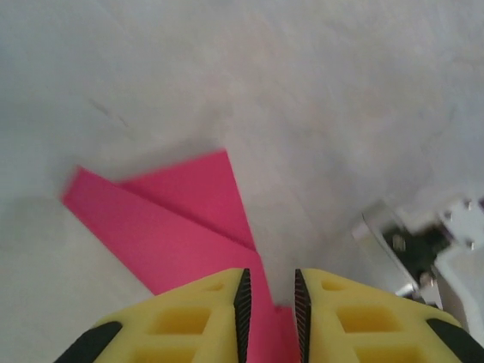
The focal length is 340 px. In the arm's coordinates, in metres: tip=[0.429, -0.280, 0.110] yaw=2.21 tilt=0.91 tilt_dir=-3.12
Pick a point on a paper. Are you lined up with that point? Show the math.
Paper: at (171, 225)
Going straight down, the gripper lands at: (161, 267)
Error right in the image ≈ 0.003 m
Error up in the image ≈ 0.020 m
Image right, in the arm's axes = (cos(yaw), sin(yaw)) = (cos(2.21), sin(2.21)) = (-0.597, 0.803)
Image up, in the arm's axes = (-sin(yaw), cos(yaw)) = (-0.803, -0.597)
Move = error right * image right + error up * image up = 0.003 * (-0.597, 0.803) + 0.020 * (-0.803, -0.597) = (-0.018, -0.010) m
Target = tip + move = (0.429, -0.280) + (-0.018, -0.010) = (0.411, -0.290) m
Length of the move = sqrt((-0.018)^2 + (-0.010)^2) = 0.021 m
Lined up (within 0.02 m)? 0.021 >= 0.02, so no
